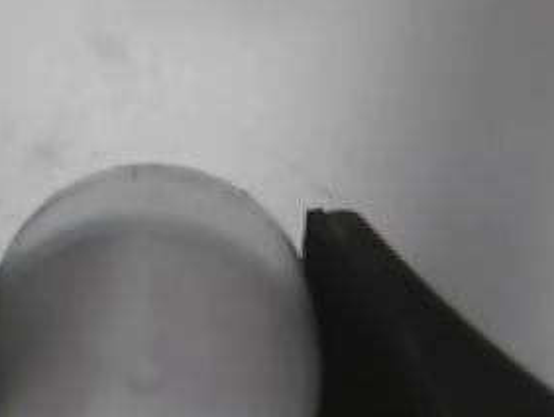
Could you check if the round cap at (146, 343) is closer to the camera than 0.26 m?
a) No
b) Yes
b) Yes
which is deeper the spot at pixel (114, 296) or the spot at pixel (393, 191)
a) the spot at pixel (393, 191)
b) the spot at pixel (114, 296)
a) the spot at pixel (393, 191)
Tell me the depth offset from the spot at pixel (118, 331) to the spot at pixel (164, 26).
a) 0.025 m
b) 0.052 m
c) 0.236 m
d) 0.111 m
d) 0.111 m
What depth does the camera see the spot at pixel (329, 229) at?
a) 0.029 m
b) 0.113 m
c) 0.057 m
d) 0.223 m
b) 0.113 m
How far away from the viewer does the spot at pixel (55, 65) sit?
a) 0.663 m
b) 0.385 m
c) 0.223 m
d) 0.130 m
c) 0.223 m
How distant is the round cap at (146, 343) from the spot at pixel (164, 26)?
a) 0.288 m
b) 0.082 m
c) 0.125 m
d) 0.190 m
c) 0.125 m
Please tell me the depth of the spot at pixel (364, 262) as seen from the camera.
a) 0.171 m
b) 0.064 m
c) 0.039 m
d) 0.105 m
d) 0.105 m
